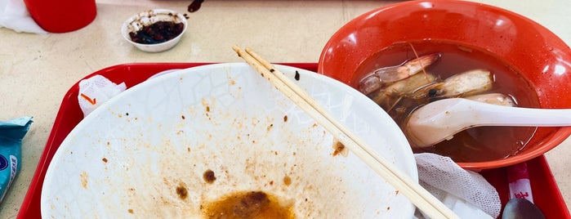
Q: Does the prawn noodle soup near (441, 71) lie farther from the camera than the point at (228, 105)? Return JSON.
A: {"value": true}
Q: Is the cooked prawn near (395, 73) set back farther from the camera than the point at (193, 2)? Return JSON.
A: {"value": false}
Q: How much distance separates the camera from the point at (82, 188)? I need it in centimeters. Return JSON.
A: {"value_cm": 37.7}
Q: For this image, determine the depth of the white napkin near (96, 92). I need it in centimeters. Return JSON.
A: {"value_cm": 45.6}
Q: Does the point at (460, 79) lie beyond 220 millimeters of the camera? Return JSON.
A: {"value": true}
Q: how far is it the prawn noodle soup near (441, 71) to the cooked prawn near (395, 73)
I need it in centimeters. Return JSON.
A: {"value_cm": 3.9}
